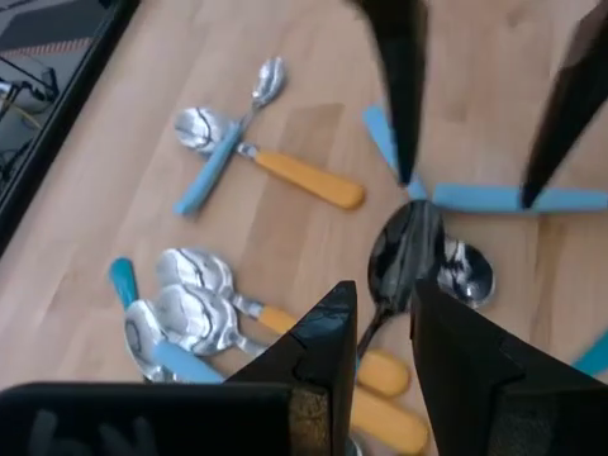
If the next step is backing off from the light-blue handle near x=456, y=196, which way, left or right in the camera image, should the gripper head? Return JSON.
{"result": "left"}

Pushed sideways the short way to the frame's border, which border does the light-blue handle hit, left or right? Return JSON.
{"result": "right"}

